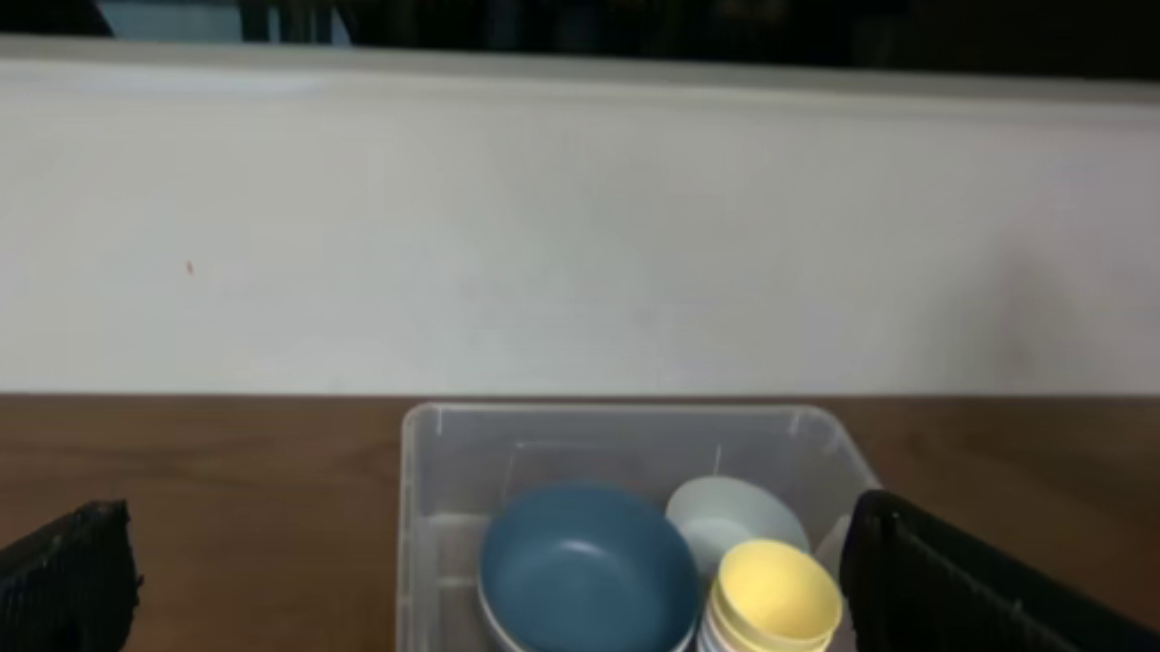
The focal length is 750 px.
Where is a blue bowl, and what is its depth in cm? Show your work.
Pixel: (584, 579)
Endpoints: (479, 581), (698, 581)
Span in pixels = 698 - 479 = 219 px
Actual span: about 16.6 cm
Depth = focal length * actual span / span in pixels = 750 * 16.6 / 219 = 56.8 cm
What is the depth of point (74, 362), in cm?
79.8
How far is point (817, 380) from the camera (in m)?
0.877
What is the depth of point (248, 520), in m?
0.698
